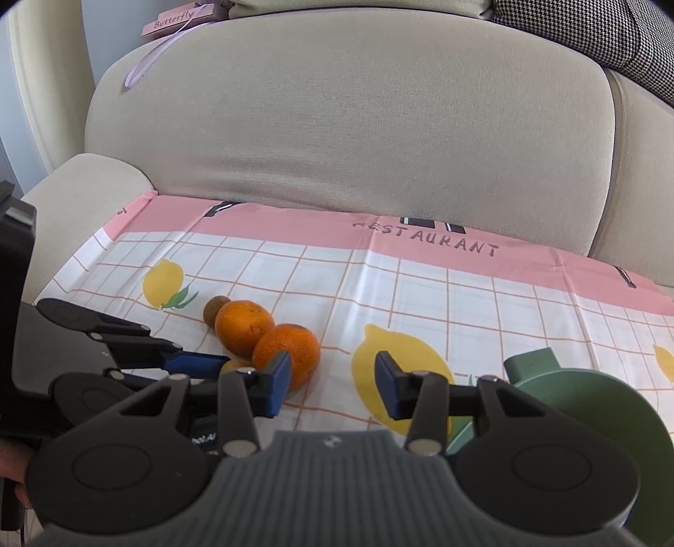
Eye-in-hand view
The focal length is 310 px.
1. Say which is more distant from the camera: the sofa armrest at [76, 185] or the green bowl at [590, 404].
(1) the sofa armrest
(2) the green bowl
1
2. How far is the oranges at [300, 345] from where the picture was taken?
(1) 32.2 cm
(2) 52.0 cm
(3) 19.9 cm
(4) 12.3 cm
3
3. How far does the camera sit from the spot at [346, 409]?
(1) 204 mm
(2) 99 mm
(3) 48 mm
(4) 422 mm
1
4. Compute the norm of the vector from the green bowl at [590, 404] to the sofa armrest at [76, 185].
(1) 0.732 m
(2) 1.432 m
1
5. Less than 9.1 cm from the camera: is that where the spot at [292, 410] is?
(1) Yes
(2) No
2
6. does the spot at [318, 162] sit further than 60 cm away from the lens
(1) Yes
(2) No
2
